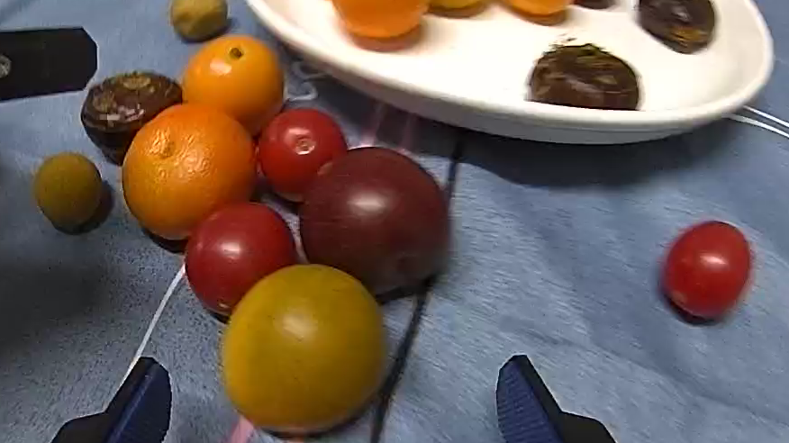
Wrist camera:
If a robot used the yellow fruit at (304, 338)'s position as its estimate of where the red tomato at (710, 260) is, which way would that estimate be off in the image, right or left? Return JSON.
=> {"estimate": "left"}
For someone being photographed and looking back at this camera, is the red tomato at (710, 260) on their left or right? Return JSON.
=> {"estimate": "left"}
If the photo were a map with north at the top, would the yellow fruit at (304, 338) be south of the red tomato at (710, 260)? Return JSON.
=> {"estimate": "yes"}
